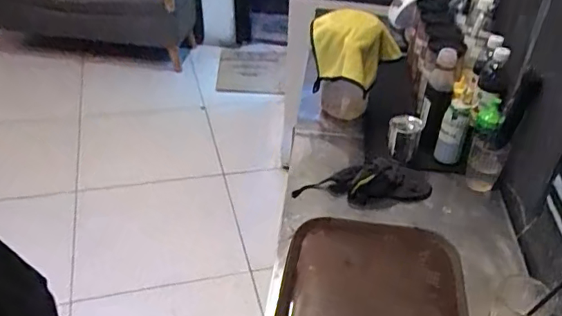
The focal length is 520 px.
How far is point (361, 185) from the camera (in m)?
1.030
